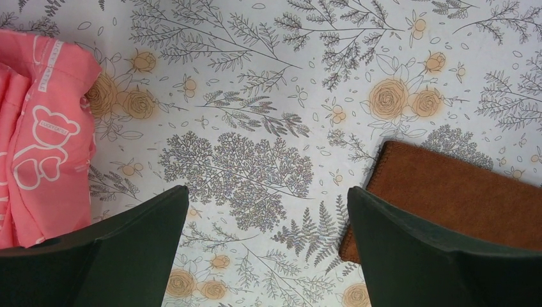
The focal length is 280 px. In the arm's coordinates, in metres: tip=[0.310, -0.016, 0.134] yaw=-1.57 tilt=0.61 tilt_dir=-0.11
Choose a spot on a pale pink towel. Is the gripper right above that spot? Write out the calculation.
Pale pink towel: at (50, 70)
Going straight down, the gripper lands at: (260, 141)
Gap right in the image ≈ -0.150 m
Gap up in the image ≈ 0.065 m
Image right, in the arm's axes = (cos(yaw), sin(yaw)) = (cos(-1.57), sin(-1.57)) = (0.001, -1.000)
Image up, in the arm's axes = (-sin(yaw), cos(yaw)) = (1.000, 0.001)
Move = gap right × image right + gap up × image up = -0.150 × (0.001, -1.000) + 0.065 × (1.000, 0.001) = (0.065, 0.150) m
Goal = tip + move = (0.310, -0.016) + (0.065, 0.150) = (0.375, 0.134) m
Length of the move = √(0.065² + 0.150²) = 0.163 m
Lined up (within 0.02 m)? 0.163 ≥ 0.02, so no
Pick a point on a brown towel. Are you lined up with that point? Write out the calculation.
Brown towel: at (473, 201)
Going straight down, the gripper lands at: (260, 141)
Gap right in the image ≈ 0.234 m
Gap up in the image ≈ -0.068 m
Image right, in the arm's axes = (cos(yaw), sin(yaw)) = (cos(-1.57), sin(-1.57)) = (0.001, -1.000)
Image up, in the arm's axes = (-sin(yaw), cos(yaw)) = (1.000, 0.001)
Move = gap right × image right + gap up × image up = 0.234 × (0.001, -1.000) + (-0.068) × (1.000, 0.001) = (-0.068, -0.234) m
Goal = tip + move = (0.310, -0.016) + (-0.068, -0.234) = (0.242, -0.250) m
Length of the move = √((-0.068)² + (-0.234)²) = 0.244 m
Lined up (within 0.02 m)? 0.244 ≥ 0.02, so no
